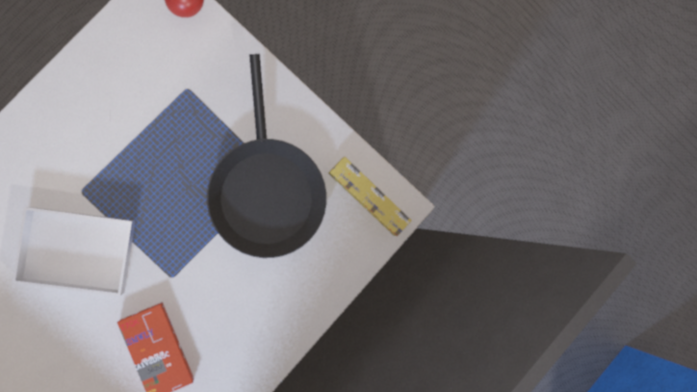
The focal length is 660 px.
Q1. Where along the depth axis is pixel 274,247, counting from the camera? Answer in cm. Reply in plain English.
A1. The estimated depth of pixel 274,247 from the camera is 134 cm.

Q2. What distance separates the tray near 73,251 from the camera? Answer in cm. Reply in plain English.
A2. From the viewpoint of this photo, the tray near 73,251 is 129 cm away.

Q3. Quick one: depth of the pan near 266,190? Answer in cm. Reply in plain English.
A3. The image puts the pan near 266,190 at a depth of 135 cm.

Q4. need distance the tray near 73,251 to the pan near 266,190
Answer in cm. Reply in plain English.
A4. The distance separating the tray near 73,251 and the pan near 266,190 is roughly 40 cm.

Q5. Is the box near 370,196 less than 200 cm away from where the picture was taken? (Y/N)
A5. Y

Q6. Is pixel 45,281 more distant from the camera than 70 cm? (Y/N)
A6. Y

